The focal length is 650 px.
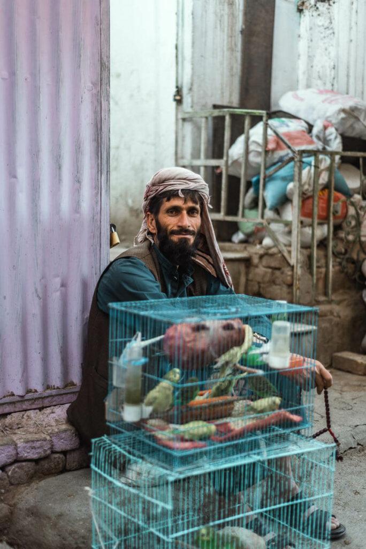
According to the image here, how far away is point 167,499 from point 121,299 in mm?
1022

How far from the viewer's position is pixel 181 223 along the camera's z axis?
3.35 m

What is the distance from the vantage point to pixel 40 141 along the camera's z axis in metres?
3.46

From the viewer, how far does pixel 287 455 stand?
8.55 feet

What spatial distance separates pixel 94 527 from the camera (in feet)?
8.95

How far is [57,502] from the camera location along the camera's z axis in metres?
3.30

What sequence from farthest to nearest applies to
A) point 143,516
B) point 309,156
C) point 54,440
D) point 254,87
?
point 254,87 → point 309,156 → point 54,440 → point 143,516

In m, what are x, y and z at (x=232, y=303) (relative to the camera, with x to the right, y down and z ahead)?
(0.22, 0.13, 2.87)

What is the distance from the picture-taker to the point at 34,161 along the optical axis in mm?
3451

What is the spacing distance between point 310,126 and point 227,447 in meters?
5.40

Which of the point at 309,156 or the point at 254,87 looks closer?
the point at 309,156

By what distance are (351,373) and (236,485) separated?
11.7 ft

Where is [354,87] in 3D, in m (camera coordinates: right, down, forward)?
(2.14, -2.34, 8.12)

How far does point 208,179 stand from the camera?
7.19m

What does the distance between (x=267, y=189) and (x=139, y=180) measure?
1524 millimetres

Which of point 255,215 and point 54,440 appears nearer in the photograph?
point 54,440

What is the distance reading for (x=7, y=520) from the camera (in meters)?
3.28

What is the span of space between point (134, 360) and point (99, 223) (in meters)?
1.52

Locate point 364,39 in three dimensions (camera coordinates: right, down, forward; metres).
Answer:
(2.25, -2.91, 8.08)

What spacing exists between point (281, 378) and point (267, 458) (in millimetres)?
343

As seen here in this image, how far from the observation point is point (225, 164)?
679cm

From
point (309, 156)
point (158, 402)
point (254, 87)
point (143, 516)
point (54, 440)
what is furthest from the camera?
point (254, 87)

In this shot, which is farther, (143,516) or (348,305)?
(348,305)
